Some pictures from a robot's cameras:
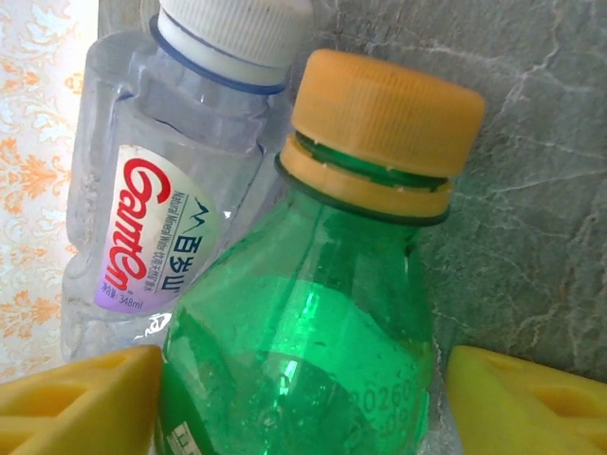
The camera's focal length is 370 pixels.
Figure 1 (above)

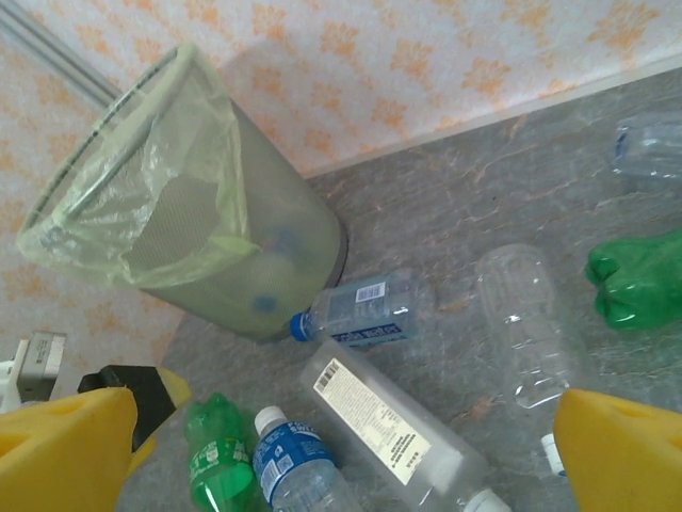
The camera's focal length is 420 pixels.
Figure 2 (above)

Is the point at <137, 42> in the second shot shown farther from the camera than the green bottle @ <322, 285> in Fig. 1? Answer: yes
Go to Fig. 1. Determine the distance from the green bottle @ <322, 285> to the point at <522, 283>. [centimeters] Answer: 4.4cm
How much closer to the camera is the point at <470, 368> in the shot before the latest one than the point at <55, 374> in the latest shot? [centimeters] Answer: 22.5cm
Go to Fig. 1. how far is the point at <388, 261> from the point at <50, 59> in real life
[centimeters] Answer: 26.3cm
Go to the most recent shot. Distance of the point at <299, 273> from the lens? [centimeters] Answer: 47.3cm
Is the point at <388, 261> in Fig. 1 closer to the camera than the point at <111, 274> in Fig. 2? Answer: yes
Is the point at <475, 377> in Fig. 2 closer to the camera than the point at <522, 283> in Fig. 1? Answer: no
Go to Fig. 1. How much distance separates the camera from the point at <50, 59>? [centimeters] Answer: 23.2cm
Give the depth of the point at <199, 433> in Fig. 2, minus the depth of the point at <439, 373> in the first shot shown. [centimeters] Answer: 34.6cm
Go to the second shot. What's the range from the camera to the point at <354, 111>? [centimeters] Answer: 61.8cm
